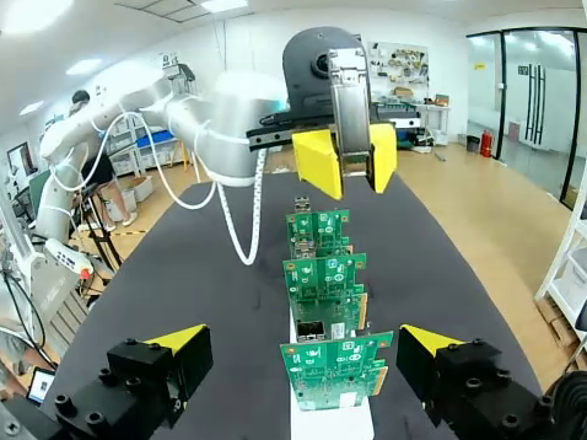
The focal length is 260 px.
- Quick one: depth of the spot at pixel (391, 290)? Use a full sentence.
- The distance from the camera to the spot at pixel (391, 290) is 34.4 cm.
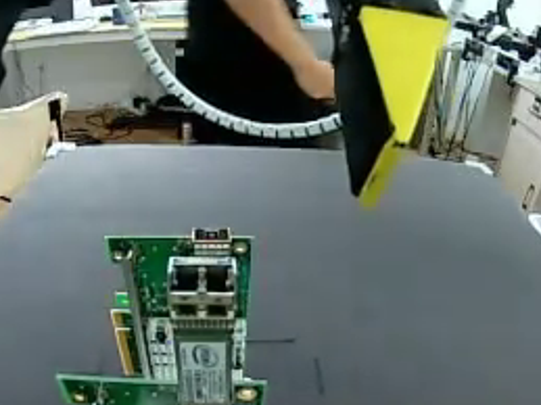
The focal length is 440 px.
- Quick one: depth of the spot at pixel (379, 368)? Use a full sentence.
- The distance from the camera to the spot at pixel (379, 368) is 31.1 cm.
